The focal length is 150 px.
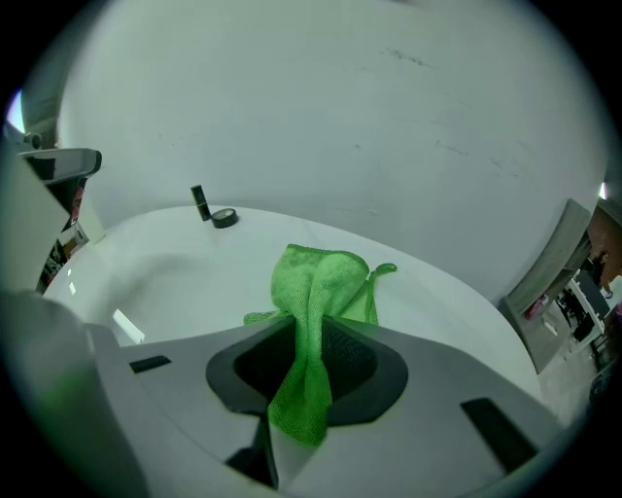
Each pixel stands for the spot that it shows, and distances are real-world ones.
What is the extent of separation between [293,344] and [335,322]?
0.04m

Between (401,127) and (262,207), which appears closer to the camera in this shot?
(401,127)

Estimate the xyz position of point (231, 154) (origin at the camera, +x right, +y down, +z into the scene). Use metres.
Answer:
(-0.173, -0.199, 0.262)

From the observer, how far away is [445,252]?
1.055 feet

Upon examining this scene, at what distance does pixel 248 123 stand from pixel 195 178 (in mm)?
204

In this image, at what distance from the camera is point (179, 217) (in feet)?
0.95

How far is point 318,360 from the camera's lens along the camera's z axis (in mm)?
97

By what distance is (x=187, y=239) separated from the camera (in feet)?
0.72

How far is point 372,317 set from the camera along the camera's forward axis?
5.07 inches

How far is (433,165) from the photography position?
0.22 m

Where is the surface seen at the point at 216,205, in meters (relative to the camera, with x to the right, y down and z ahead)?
(-0.246, -0.105, 0.330)

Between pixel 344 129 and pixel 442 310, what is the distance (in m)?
0.30

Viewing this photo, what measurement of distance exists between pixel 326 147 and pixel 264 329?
0.29m

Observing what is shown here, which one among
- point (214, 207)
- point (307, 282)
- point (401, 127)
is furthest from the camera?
point (214, 207)

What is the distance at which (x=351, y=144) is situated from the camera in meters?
0.23

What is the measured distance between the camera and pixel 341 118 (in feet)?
0.67

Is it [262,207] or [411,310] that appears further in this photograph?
[262,207]

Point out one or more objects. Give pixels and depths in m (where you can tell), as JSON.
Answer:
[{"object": "bright green cloth", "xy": [316, 291], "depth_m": 0.118}, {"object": "round tape-like ring", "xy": [224, 216]}, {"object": "small dark cylinder", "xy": [199, 202], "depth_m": 0.245}]
